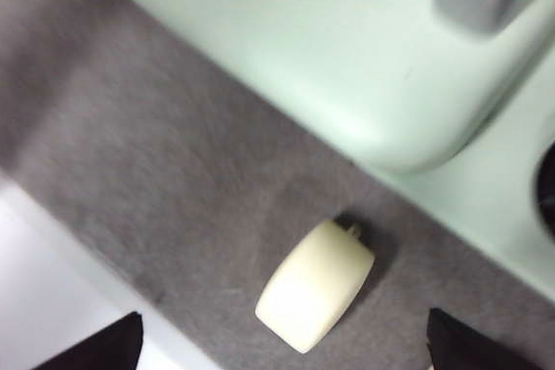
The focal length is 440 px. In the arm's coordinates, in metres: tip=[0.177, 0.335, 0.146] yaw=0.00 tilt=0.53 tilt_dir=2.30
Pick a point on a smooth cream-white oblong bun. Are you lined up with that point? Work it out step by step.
Smooth cream-white oblong bun: pixel (315, 284)
Where the gripper would land: (352, 287)
Gap right in the image ≈ -0.016 m
Gap up in the image ≈ 0.001 m
Image right, in the arm's axes = (cos(yaw), sin(yaw)) = (cos(0.00), sin(0.00)) = (1.000, 0.000)
Image up, in the arm's axes = (-sin(yaw), cos(yaw)) = (0.000, 1.000)
Move = gap right × image right + gap up × image up = -0.016 × (1.000, 0.000) + 0.001 × (0.000, 1.000) = (-0.016, 0.001) m
Goal = tip + move = (0.177, 0.335) + (-0.016, 0.001) = (0.161, 0.336) m
Distance to move = √((-0.016)² + 0.001²) = 0.016 m
Lined up (within 0.02 m)? 0.016 < 0.02, so yes
